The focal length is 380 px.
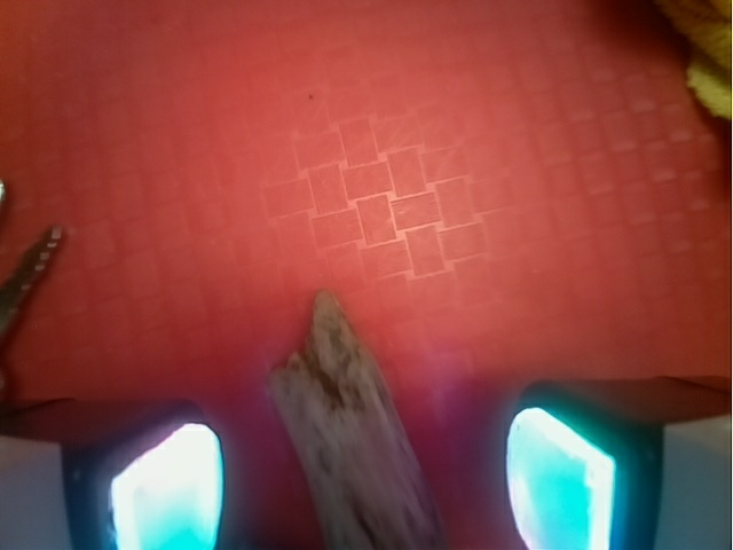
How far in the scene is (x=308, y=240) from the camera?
76 millimetres

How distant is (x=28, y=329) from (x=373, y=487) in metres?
0.08

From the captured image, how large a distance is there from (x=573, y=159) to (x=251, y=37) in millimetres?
73

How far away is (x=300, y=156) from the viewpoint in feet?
0.25

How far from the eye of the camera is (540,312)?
3.02 inches

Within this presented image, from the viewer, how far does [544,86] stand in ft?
0.26

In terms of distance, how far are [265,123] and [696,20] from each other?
0.10 metres

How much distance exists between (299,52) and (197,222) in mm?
41

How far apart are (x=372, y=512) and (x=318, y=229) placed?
0.06 m

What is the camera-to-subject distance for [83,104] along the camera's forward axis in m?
0.07

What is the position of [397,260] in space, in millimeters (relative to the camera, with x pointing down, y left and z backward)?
(-4, -10, -76)

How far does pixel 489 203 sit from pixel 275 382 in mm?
56

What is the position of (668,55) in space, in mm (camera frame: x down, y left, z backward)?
(-54, -76, -80)

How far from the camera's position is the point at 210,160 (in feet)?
0.25

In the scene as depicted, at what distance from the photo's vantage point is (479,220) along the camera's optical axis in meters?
0.08

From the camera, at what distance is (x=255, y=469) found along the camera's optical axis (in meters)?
0.07

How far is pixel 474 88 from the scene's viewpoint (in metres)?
0.08

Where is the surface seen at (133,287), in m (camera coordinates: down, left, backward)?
(0.001, 0.043, -0.075)
